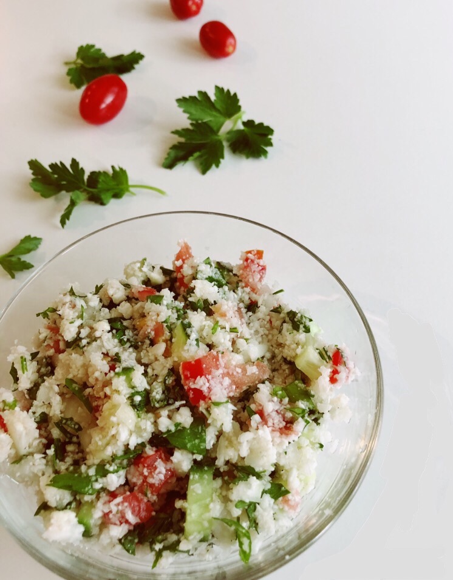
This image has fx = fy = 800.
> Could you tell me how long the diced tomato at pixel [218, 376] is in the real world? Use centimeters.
~3.0 cm
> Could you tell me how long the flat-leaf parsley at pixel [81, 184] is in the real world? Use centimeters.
~6.2 cm
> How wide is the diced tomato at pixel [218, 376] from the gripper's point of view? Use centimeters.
~1.5 cm
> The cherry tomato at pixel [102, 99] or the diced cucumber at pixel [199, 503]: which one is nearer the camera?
the diced cucumber
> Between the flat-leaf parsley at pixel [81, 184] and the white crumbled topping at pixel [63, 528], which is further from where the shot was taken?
the flat-leaf parsley
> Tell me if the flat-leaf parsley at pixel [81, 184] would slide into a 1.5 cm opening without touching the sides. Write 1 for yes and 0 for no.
0
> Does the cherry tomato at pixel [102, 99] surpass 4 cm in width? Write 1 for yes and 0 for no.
0
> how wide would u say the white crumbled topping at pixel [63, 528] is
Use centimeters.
~1.2 cm
